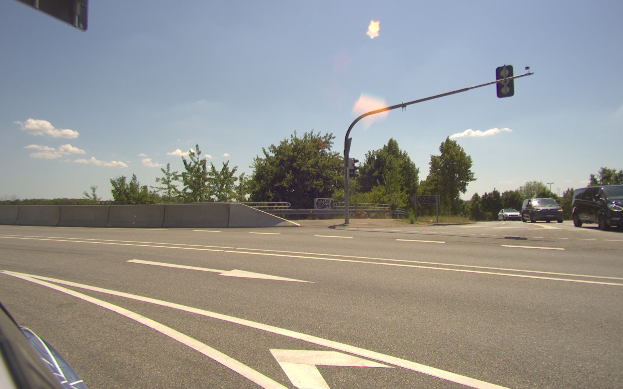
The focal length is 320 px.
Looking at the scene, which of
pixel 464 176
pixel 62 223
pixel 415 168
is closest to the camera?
pixel 62 223

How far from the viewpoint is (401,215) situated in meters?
29.1

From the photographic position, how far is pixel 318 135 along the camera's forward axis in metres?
26.8

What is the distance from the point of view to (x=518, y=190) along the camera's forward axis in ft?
259

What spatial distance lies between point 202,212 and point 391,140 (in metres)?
25.7

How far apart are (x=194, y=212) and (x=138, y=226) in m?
3.17

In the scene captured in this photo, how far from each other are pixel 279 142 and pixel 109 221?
13.5 metres

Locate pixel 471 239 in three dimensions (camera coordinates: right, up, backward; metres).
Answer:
(5.45, -1.47, -10.70)

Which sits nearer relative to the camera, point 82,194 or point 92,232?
point 92,232

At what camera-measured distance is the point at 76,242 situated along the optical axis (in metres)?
11.3

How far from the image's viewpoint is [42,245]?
10.6 meters

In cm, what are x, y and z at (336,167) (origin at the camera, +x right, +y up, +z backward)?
(229, 191, -2454)

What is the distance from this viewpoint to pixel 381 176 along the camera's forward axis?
3163cm

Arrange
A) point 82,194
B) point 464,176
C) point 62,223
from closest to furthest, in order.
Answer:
point 62,223, point 82,194, point 464,176

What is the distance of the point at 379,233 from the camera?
500 inches

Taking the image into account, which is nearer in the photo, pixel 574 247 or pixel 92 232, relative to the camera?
pixel 574 247

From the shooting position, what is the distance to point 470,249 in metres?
8.63

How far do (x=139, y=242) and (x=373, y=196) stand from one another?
791 inches

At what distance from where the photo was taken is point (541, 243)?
9695 millimetres

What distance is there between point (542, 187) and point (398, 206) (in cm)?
6877

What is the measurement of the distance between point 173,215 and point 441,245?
12810 millimetres

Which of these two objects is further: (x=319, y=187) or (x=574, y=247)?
(x=319, y=187)

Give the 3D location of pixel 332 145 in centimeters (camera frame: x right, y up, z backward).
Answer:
(216, 392, -2694)
